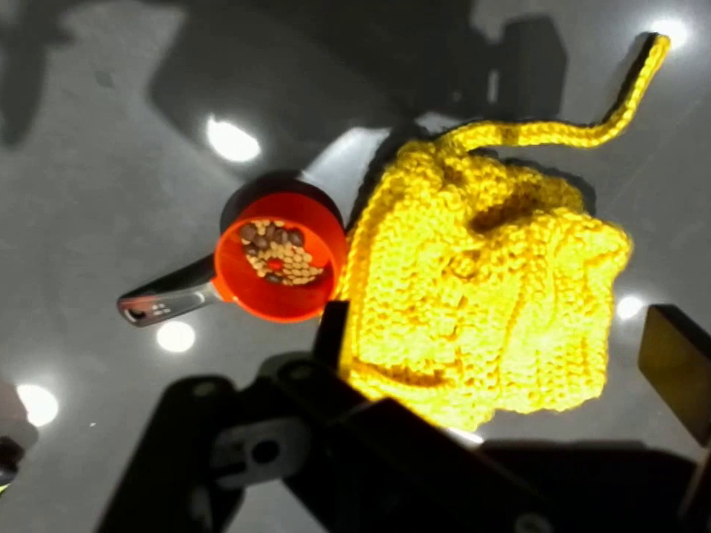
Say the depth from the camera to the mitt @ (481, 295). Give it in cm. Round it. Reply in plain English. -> The mitt @ (481, 295) is at a depth of 25 cm.
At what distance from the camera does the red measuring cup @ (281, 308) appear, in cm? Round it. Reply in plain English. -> From the viewpoint of this photo, the red measuring cup @ (281, 308) is 28 cm away.
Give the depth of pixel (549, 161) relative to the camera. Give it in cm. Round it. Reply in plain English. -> From the viewpoint of this photo, pixel (549, 161) is 30 cm away.
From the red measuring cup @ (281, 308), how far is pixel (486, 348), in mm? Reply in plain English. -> The distance from the red measuring cup @ (281, 308) to pixel (486, 348) is 106 mm.
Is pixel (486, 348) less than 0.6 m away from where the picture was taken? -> yes
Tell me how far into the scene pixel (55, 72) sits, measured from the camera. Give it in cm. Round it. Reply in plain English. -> The depth of pixel (55, 72) is 27 cm.
